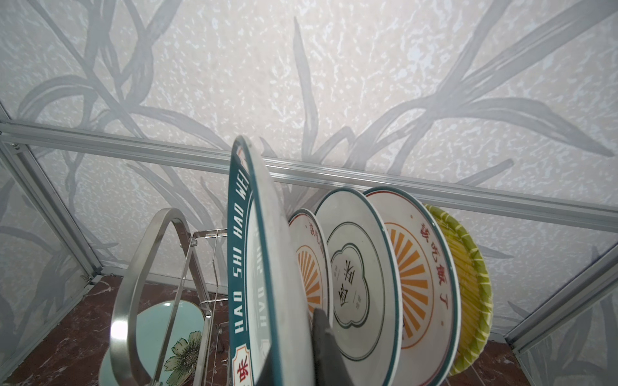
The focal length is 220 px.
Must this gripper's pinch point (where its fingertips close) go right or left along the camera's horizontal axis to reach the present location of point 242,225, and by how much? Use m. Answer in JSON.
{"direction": "left", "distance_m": 0.048}

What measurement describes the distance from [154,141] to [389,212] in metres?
0.428

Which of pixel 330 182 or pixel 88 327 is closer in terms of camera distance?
pixel 330 182

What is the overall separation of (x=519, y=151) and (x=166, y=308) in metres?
0.785

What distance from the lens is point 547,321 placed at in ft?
1.675

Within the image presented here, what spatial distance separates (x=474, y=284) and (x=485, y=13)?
0.306 metres

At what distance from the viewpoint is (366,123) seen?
358 mm

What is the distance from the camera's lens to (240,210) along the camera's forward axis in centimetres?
18.0

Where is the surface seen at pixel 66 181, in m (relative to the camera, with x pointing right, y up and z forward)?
(-0.540, 0.028, 0.500)

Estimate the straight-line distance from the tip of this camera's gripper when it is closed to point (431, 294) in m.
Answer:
0.160

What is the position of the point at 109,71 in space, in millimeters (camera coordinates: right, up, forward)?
(-318, 193, 362)

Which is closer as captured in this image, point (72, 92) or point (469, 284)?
point (469, 284)

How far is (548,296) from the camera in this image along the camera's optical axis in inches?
19.94

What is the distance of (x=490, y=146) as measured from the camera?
0.353 metres

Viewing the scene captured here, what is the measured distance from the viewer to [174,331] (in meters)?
0.513

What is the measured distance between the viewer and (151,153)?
1.322 ft

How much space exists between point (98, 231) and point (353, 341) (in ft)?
2.292

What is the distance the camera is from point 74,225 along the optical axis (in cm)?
56.6

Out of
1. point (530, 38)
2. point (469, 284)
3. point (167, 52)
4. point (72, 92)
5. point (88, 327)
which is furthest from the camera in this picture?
point (88, 327)

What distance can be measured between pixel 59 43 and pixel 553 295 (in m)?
1.078

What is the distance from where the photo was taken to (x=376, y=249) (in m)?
0.201

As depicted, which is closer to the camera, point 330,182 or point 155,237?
point 155,237

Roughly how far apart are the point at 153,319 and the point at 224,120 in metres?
0.480

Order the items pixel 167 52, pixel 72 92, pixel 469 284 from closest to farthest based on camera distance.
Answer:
pixel 469 284
pixel 167 52
pixel 72 92

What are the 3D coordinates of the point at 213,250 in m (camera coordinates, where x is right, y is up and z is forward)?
(-0.228, -0.136, 0.570)

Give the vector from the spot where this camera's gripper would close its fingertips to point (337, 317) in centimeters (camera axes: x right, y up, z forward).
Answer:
(4.4, -8.5, 16.3)

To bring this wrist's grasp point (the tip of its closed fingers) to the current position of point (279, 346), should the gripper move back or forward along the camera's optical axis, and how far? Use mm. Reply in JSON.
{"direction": "back", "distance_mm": 32}
